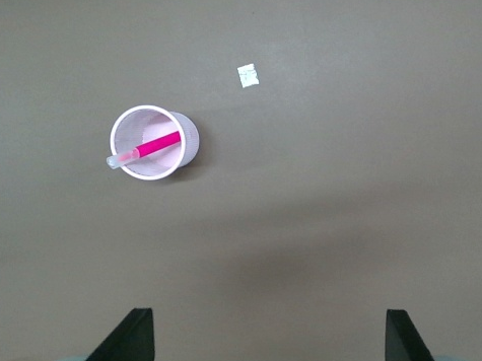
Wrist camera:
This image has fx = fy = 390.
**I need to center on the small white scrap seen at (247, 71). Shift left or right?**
left

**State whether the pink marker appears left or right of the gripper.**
left

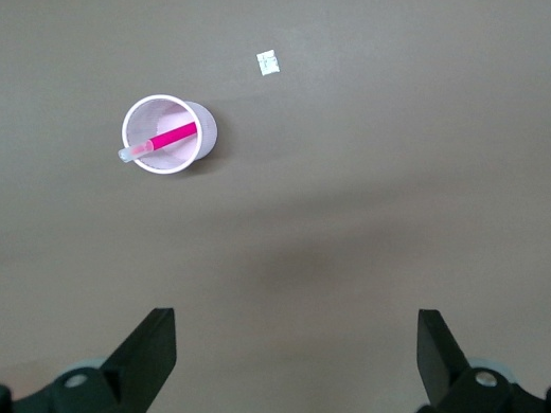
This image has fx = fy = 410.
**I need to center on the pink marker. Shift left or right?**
left

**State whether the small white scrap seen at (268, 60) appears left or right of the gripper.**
left

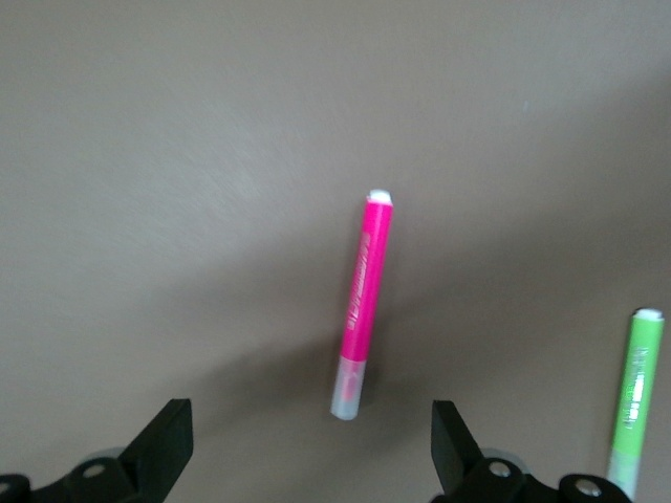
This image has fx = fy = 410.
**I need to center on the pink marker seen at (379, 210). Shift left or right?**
right

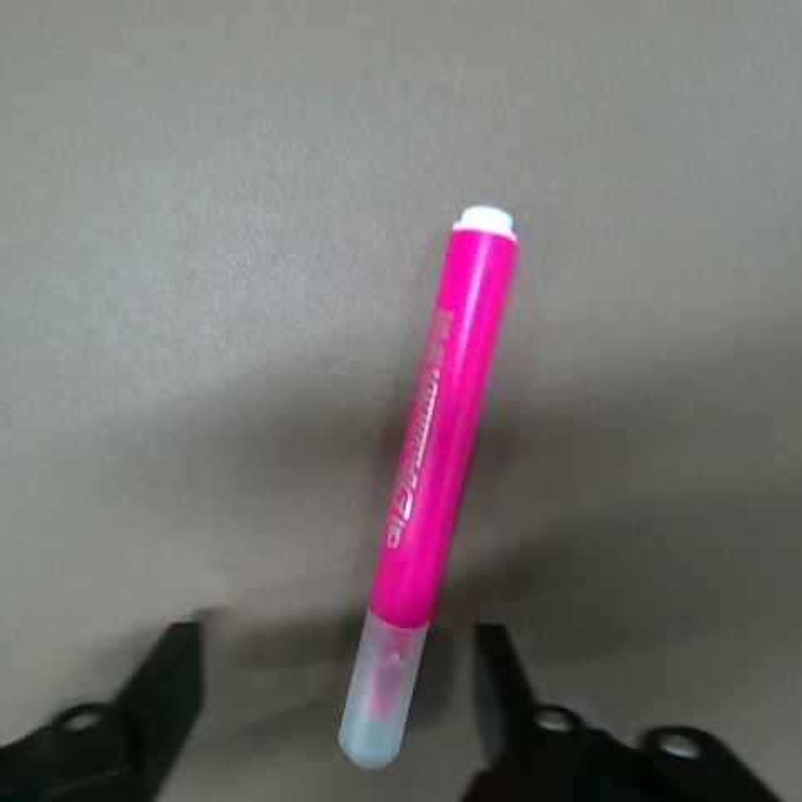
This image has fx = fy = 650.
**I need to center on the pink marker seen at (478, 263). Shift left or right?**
right

